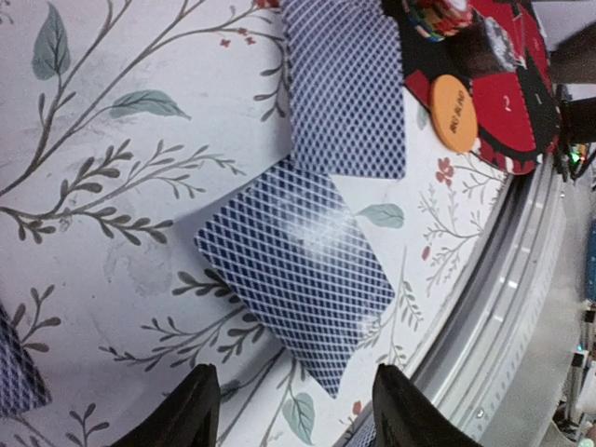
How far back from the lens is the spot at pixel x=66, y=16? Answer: 7.5 cm from the camera.
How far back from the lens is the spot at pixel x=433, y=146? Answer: 16.2 cm from the camera.
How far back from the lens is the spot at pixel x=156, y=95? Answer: 9.4 cm from the camera.
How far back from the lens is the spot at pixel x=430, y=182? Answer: 16.0 cm from the camera.
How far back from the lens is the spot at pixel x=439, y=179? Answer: 16.4 cm from the camera.
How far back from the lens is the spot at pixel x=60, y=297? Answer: 7.9 cm from the camera.
